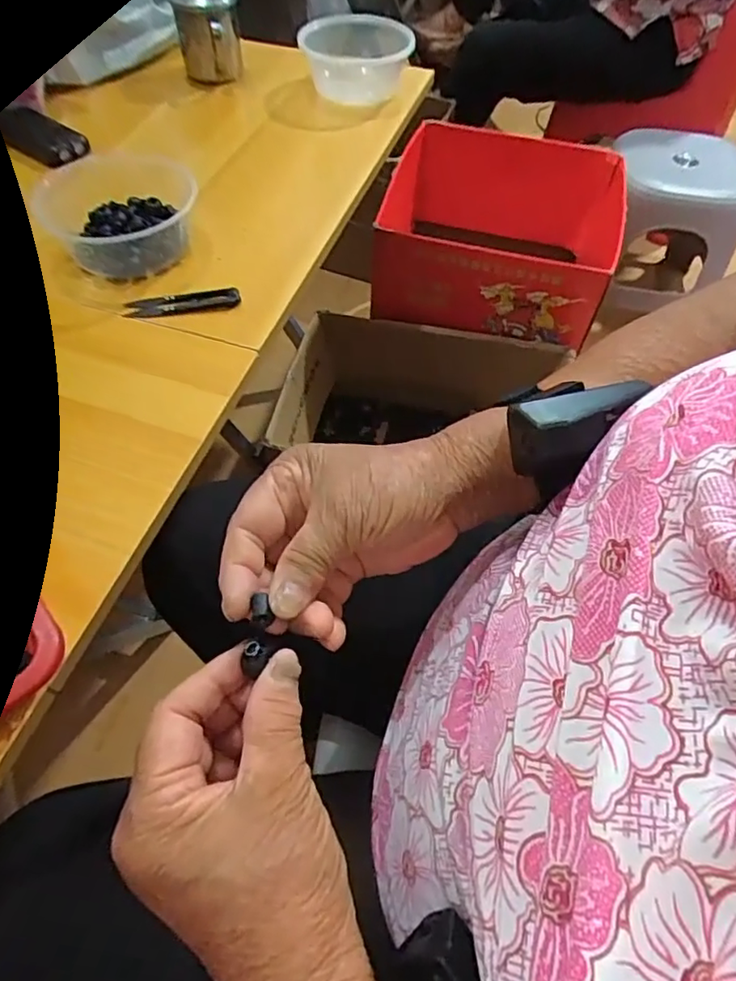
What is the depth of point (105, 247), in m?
0.526
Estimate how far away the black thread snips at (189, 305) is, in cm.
50.9
